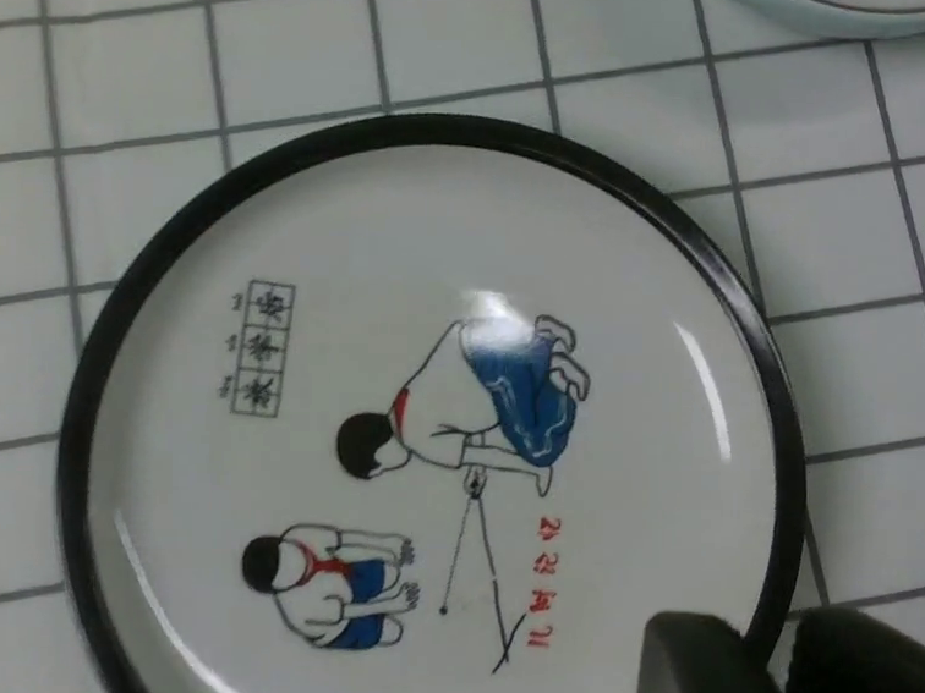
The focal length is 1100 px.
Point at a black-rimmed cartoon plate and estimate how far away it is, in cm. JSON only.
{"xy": [427, 474], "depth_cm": 30.9}
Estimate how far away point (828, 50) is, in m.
0.341
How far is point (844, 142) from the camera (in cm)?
33.5
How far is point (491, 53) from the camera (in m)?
0.339
